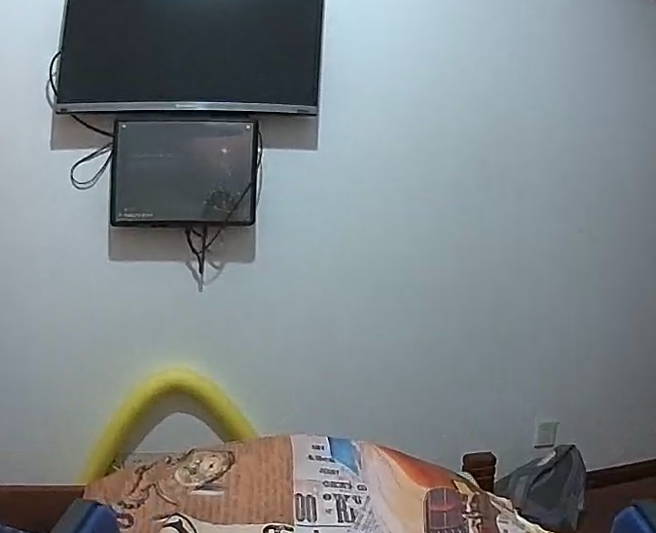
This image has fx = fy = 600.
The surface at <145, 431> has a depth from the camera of 1.63 m.
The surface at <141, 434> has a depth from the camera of 1.62 m.
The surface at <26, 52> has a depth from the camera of 1.50 m.
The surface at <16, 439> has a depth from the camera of 1.55 m.
